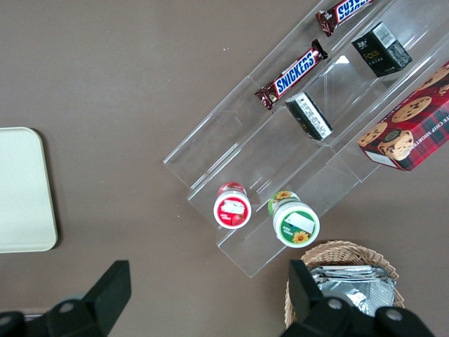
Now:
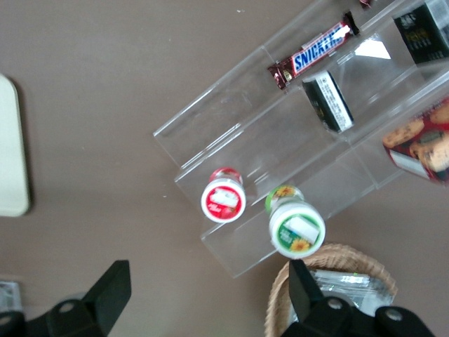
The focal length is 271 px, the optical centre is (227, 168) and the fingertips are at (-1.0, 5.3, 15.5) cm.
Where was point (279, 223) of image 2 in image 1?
[281, 220]
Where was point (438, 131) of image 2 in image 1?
[396, 129]
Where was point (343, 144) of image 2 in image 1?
[326, 149]
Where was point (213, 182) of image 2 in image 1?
[221, 195]
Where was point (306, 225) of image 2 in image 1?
[303, 219]
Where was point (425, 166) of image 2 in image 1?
[390, 157]
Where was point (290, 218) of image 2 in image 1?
[289, 215]
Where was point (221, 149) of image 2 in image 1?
[224, 167]
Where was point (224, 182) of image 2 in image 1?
[230, 194]
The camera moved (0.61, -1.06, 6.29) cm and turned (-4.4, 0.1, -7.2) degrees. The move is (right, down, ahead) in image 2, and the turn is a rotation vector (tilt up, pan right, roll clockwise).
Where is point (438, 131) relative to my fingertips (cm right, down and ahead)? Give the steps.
Match in image 1: (396, 129)
Lens distortion: small
Without the rotation = (396, 129) rotated by (4.4, -0.1, 7.2) degrees = (402, 129)
Shift in x = 402 − 438 = -36 px
Pixels from centre = 402 − 227 = 175 px
Depth = (focal length × move right − pixels from centre × move ahead) ÷ shift = (271 × 0.61 − 175 × 6.29) ÷ (-36) = (165.31 − 1100.75) ÷ (-36) = -935.44 ÷ (-36) = 26.0 cm
Right of the camera ≈ 20.4 cm
Down from the camera ≈ -3.6 cm
Offset = (right, down, depth) − fingertips = (20.4, -3.6, 26.0) − (-1.0, 5.3, 15.5) = (21.4, -8.9, 10.5) cm
Would the fingertips close on that exact spot? no
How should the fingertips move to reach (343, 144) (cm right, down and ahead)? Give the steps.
Match in image 1: (326, 149)
Lens distortion: small
Without the rotation = (326, 149) rotated by (4.4, -0.1, 7.2) degrees = (329, 141)
Shift in x = 329 − 343 = -14 px
Pixels from centre = 329 − 227 = 102 px
Depth = (focal length × move right − pixels from centre × move ahead) ÷ shift = (271 × 0.61 − 102 × 6.29) ÷ (-14) = (165.31 − 641.58) ÷ (-14) = -476.27 ÷ (-14) = 34.0 cm
Right of the camera = (x − centre x) × depth ÷ focal length = (343 − 227) × 34.0 ÷ 271 = 14.6 cm
Down from the camera = (y − centre y) × depth ÷ focal length = (144 − 168) × 34.0 ÷ 271 = -3.0 cm
Offset = (right, down, depth) − fingertips = (14.6, -3.0, 34.0) − (-1.0, 5.3, 15.5) = (15.6, -8.3, 18.5) cm
Would the fingertips close on that exact spot? no
